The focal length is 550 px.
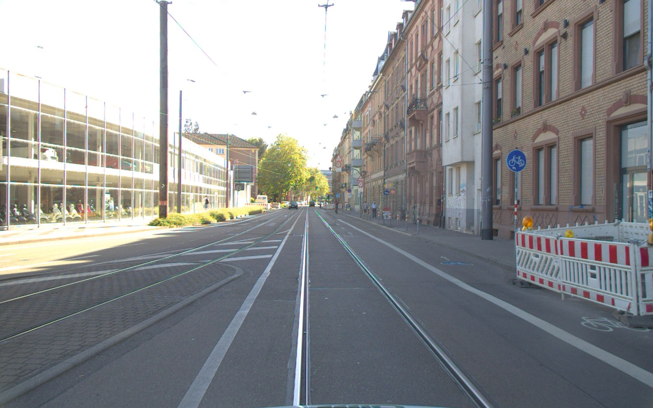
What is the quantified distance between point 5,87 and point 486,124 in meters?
21.7

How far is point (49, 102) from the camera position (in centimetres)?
2829

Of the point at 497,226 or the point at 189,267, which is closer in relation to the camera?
the point at 189,267

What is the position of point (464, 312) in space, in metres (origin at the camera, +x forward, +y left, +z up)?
(7.72, -1.87, -1.50)

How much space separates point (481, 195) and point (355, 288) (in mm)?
18138

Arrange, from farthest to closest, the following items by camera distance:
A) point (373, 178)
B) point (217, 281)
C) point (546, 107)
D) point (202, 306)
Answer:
point (373, 178) → point (546, 107) → point (217, 281) → point (202, 306)

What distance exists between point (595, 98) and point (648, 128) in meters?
2.52

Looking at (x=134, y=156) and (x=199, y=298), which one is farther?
(x=134, y=156)

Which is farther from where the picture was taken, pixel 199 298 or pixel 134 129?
pixel 134 129

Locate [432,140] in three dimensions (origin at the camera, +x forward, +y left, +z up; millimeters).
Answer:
(36733, -6746, 3805)

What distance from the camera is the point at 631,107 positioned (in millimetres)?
13848

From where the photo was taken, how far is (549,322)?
7122 millimetres

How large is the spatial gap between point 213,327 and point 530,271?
22.9 ft

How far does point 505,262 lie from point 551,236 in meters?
4.47

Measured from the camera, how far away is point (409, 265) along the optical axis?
1352 centimetres

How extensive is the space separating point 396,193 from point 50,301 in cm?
4409

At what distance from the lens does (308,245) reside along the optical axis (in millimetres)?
18750

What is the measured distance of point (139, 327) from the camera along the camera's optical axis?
20.8 feet

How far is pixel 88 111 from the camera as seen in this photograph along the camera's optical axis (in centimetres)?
3178

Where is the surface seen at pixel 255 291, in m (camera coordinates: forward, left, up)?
(9.07, 1.26, -1.44)

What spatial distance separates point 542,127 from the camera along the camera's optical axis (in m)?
19.1

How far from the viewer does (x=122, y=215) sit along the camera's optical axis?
118ft

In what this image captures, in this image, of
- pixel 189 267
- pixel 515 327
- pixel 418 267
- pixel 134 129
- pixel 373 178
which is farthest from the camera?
pixel 373 178
